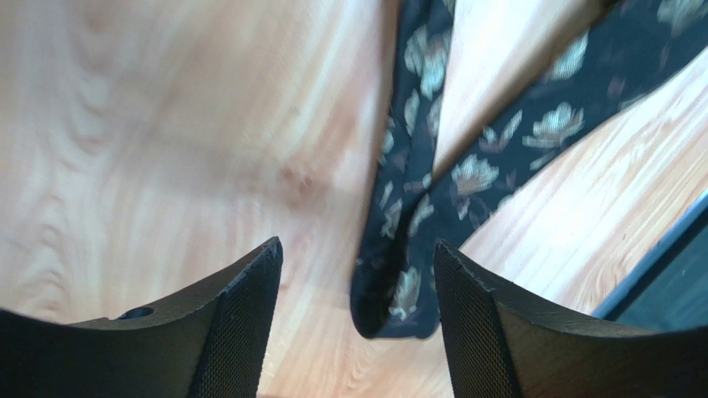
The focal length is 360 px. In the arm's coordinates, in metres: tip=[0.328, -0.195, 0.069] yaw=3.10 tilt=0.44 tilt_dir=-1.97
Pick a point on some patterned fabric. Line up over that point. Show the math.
Patterned fabric: at (628, 54)
Spot straight below the gripper: (340, 188)
Error right in the picture ≈ 0.154 m
Error up in the picture ≈ 0.070 m
Picture right, in the arm's axes = (cos(yaw), sin(yaw)) = (cos(3.10), sin(3.10)) = (-0.999, 0.042)
Picture up, in the arm's axes = (-sin(yaw), cos(yaw)) = (-0.042, -0.999)
Move = error right × picture right + error up × picture up = 0.154 × (-0.999, 0.042) + 0.070 × (-0.042, -0.999) = (-0.157, -0.063) m
Goal = tip + move = (0.328, -0.195) + (-0.157, -0.063) = (0.171, -0.258) m
Length of the move = √((-0.157)² + (-0.063)²) = 0.169 m
Lined up before moving (within 0.02 m)? 0.169 ≥ 0.02, so no
